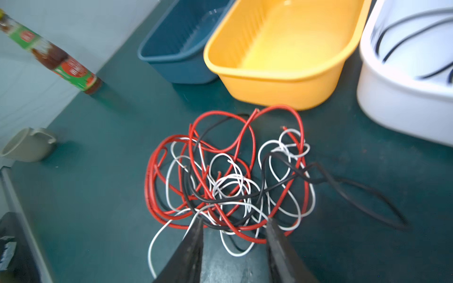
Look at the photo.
> What planar nudge makes the fingers point straight at the white rectangular plastic tub at column 408, row 104? (Unit: metres)
0.127m to the right, 0.057m up
> how much to nudge the hand left or right for the blue bin at column 172, row 46
(Unit: metres)
0.126m to the left
> how far in front of the tool tip is the white rectangular plastic tub at column 408, row 104, along the approach
(Unit: metres)
around 0.050m
> Where along the depth axis is the blue bin at column 172, row 46, counting from the camera? (Unit: metres)
around 0.335m
> Up or down in the image to point at the blue bin at column 172, row 46?
up
> To reach the yellow bin at column 279, row 48, how far do I go left or right, up or down, forward or back? (Unit: metres)
0.076m to the right, 0.094m up, 0.226m forward
